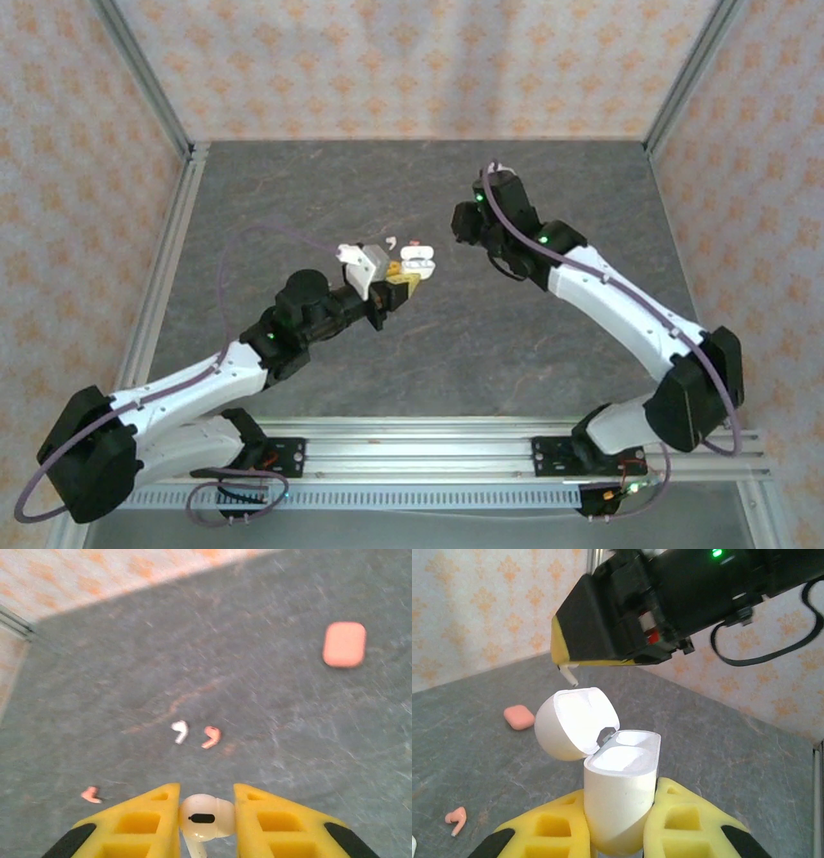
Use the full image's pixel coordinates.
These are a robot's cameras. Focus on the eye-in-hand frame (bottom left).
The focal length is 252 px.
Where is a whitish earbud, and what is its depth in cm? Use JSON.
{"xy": [179, 731], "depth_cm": 37.1}
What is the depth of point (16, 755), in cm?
49.5
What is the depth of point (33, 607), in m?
0.637
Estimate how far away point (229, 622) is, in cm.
41.0
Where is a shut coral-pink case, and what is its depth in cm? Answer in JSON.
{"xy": [344, 644], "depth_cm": 30.5}
